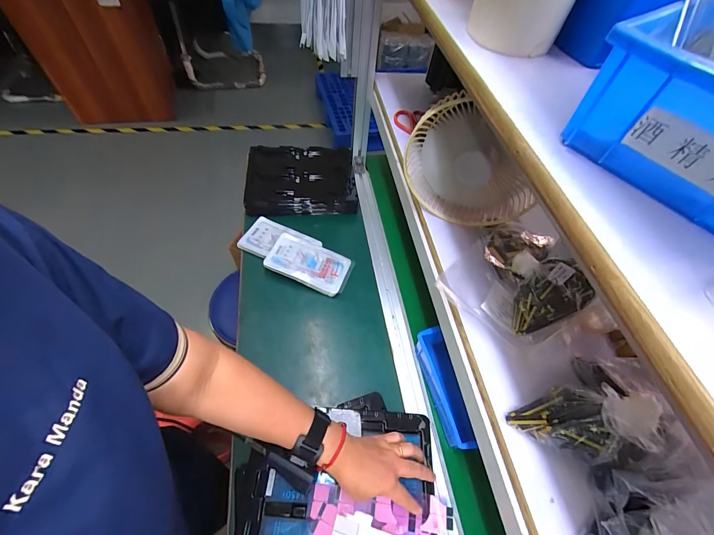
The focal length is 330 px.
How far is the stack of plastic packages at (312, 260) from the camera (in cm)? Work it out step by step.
Edge pixels: (272, 247), (346, 280)
Real span: about 17.9 cm
Apparent span = sqrt((346 - 272)^2 + (280 - 247)^2) = 81 px
Distance = focal length * real span / apparent span = 330 * 17.9 / 81 = 72.9 cm
